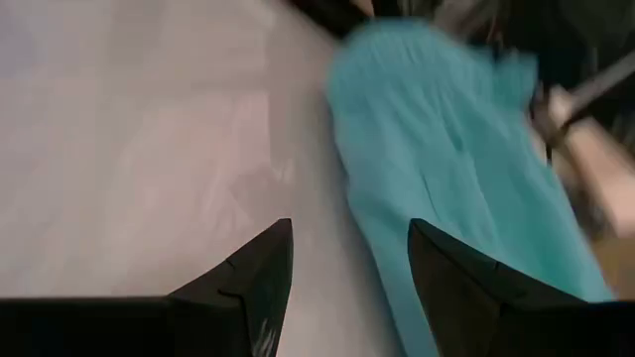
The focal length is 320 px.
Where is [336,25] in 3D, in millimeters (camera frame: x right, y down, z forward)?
(16, -150, 308)

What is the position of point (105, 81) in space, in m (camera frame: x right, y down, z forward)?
(-0.102, -0.047, 0.151)

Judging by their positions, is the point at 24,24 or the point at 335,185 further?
the point at 335,185

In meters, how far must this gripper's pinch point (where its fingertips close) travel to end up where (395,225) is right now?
0.080

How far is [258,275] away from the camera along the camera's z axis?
0.066 meters

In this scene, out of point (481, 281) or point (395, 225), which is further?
point (395, 225)

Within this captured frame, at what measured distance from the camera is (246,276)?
0.216 feet

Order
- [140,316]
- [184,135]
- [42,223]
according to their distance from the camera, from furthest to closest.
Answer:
[184,135] > [42,223] > [140,316]

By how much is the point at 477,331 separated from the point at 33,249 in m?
0.137

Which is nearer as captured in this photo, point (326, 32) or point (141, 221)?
point (141, 221)

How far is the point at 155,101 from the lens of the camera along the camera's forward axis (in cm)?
16.2

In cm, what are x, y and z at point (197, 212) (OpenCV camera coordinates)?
(-5.7, 1.5, 14.8)

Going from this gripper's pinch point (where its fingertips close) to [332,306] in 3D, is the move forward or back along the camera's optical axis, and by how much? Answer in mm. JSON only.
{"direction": "forward", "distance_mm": 58}

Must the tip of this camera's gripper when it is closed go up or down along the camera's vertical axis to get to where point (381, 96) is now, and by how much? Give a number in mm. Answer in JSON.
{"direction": "up", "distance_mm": 74}

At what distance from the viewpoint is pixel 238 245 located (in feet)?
0.500

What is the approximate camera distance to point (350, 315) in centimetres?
17.1

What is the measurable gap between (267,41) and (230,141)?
10.7cm

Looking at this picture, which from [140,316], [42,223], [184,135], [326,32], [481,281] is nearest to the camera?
[140,316]

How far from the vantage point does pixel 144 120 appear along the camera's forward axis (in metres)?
0.153

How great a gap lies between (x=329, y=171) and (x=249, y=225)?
7.5 cm

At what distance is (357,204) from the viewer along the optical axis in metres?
0.193

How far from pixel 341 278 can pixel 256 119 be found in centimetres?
10.7

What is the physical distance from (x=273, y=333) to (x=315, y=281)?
91 millimetres

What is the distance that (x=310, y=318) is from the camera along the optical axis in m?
0.156

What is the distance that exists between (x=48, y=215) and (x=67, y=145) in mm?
31

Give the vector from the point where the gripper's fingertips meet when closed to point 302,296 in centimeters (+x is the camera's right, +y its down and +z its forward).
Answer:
(-2.0, 3.9, 5.0)

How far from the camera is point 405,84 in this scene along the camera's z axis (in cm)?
21.6
